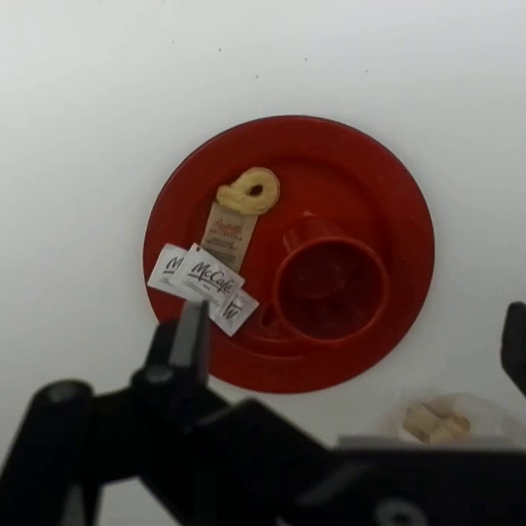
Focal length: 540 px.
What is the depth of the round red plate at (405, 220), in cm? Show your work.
Physical size: about 26.1 cm
Opposite edges: (191, 153), (390, 352)
Apparent size = sqrt((390 - 191)^2 + (352 - 153)^2) = 281 px
Distance = focal length * physical size / apparent size = 540 * 26.1 / 281 = 50.2 cm
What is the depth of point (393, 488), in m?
0.077
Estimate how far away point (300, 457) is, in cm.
8.6
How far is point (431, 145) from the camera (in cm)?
46.6
